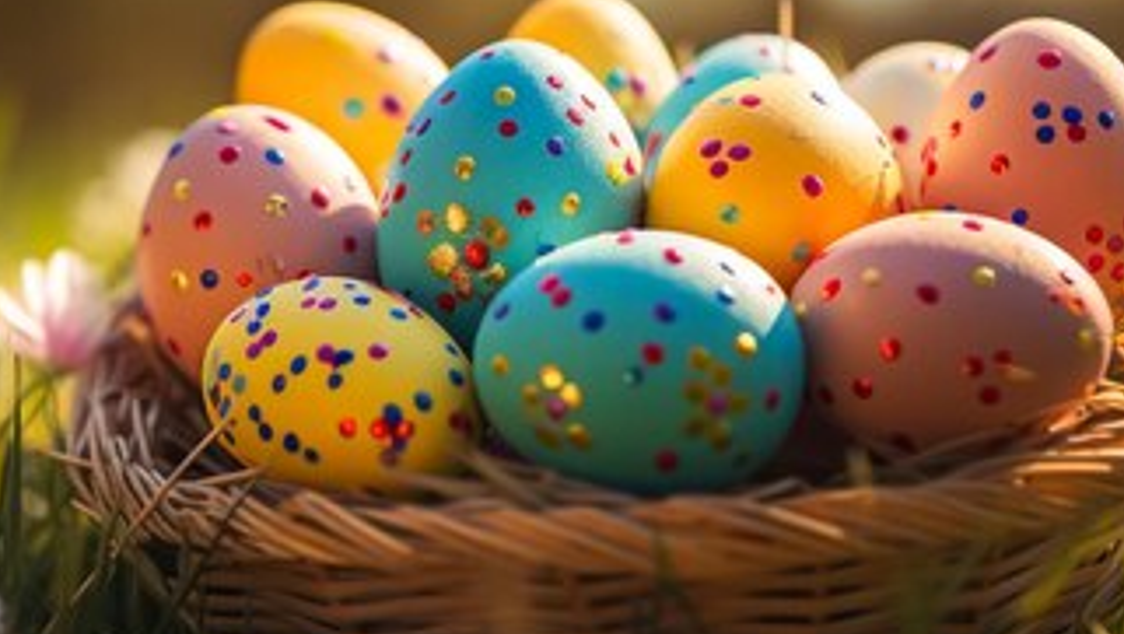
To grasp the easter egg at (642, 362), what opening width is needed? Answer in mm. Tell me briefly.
roughly 45 millimetres

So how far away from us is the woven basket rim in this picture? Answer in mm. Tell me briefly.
Looks like 487 millimetres.

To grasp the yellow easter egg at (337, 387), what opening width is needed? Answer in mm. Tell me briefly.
37 millimetres wide.

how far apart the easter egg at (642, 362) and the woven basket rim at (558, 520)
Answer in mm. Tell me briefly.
Approximately 34 millimetres.

